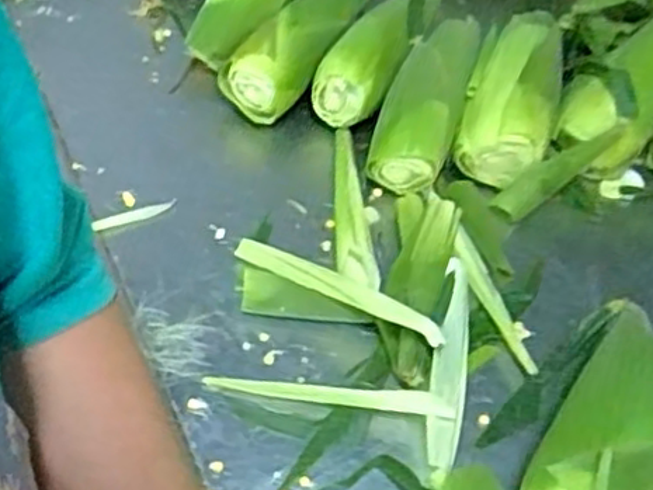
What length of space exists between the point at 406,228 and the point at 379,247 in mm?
28

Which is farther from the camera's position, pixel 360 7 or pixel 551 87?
pixel 360 7

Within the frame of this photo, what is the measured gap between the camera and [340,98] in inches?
31.61

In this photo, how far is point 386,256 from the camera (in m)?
0.731

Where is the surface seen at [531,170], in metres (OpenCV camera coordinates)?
(0.175, -0.063, 0.774)

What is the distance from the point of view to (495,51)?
2.628 feet

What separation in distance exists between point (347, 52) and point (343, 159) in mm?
101

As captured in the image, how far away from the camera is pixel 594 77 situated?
816 mm

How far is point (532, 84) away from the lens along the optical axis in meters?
0.782

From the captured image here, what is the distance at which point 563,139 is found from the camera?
2.633 feet

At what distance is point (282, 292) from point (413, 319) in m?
0.111

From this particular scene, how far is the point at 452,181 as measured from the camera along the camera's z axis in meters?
0.780

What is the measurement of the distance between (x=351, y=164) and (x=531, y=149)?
157mm

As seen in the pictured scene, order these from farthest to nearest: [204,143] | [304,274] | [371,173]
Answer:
[204,143] > [371,173] > [304,274]

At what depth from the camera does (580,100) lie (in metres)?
0.802

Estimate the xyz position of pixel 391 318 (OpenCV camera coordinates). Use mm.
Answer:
(48, 56, 654)

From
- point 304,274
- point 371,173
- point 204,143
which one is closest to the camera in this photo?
point 304,274

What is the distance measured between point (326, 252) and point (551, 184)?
208 millimetres

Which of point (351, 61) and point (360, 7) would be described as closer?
point (351, 61)

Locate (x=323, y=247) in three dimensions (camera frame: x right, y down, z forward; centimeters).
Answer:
(-0.3, 0.3, 73.9)

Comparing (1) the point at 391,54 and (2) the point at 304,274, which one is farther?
(1) the point at 391,54

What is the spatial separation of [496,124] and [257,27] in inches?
10.19

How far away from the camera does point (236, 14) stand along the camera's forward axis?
0.862m
